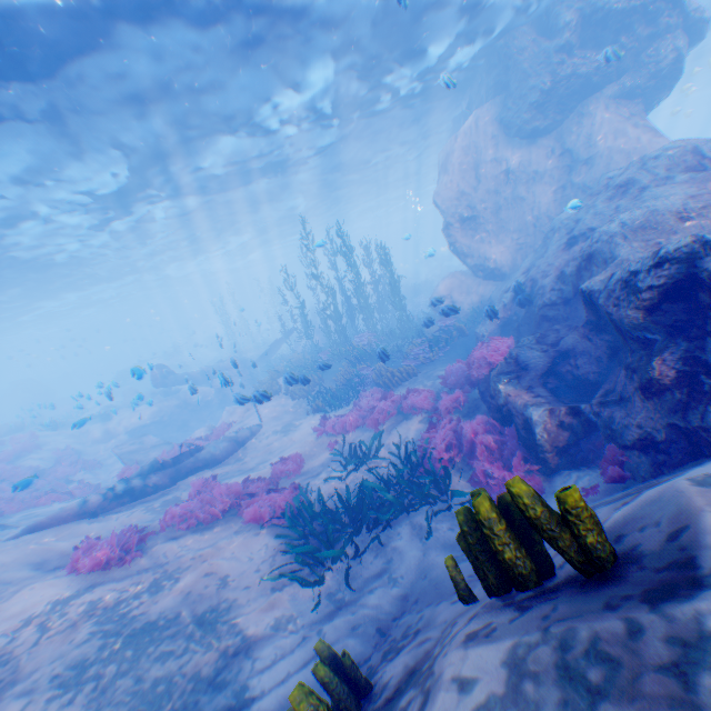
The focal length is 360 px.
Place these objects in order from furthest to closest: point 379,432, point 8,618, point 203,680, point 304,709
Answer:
1. point 379,432
2. point 8,618
3. point 203,680
4. point 304,709

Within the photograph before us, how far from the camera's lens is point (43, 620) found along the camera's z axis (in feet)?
20.4

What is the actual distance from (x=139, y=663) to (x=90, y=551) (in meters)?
3.24

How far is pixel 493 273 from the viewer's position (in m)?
17.1

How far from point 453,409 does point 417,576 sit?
178 inches

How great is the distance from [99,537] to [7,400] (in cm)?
4668

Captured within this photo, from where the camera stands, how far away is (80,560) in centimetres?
727

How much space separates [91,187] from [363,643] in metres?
21.2

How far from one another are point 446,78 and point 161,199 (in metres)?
18.2

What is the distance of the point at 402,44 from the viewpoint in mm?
14000

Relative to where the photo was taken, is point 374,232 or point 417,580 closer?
point 417,580

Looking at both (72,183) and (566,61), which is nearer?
(566,61)

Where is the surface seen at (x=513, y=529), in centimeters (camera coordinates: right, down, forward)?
(119, 131, 267)

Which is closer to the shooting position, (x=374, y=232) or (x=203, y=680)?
(x=203, y=680)

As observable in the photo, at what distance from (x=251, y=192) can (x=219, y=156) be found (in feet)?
24.1

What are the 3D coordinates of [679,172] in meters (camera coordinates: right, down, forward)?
(8.51, -4.80, 9.34)

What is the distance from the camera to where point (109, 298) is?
1925 inches

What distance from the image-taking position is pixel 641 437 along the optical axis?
5.11 m

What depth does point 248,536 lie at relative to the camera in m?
8.13

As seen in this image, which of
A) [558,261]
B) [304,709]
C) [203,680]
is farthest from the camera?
[558,261]

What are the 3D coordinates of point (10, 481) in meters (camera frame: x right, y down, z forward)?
(-15.62, 5.71, 16.09)

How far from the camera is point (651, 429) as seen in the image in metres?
5.00

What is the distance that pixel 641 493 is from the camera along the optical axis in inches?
131
